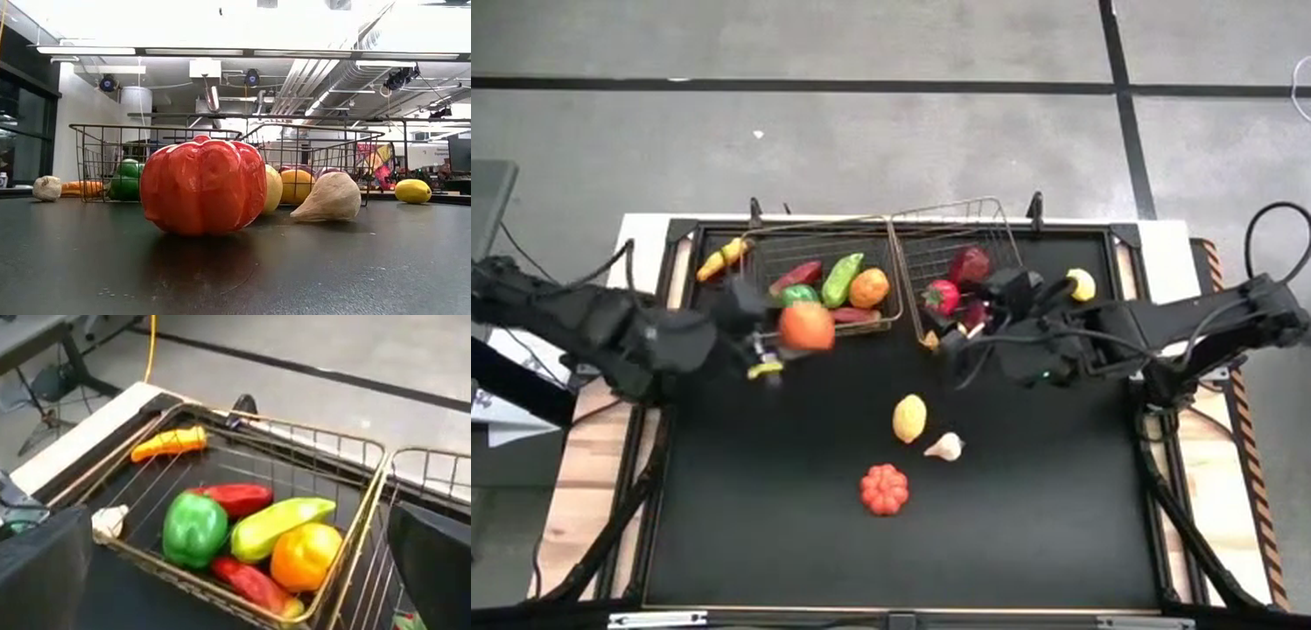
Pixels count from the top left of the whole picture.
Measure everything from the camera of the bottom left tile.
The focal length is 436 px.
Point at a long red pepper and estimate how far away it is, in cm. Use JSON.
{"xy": [231, 496], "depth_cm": 56.1}
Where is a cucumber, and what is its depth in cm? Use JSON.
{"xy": [281, 519], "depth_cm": 49.7}
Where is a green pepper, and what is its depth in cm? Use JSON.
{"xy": [195, 528], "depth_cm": 49.6}
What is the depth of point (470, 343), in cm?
216.5
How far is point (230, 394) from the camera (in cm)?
229.5
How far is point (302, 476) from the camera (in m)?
0.604
